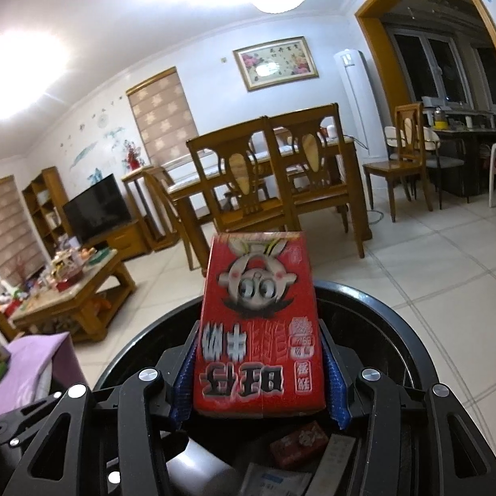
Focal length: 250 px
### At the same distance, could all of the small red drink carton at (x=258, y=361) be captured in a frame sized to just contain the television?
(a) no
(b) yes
(b)

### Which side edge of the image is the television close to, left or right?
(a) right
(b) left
(b)

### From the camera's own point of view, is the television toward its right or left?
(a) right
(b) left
(b)

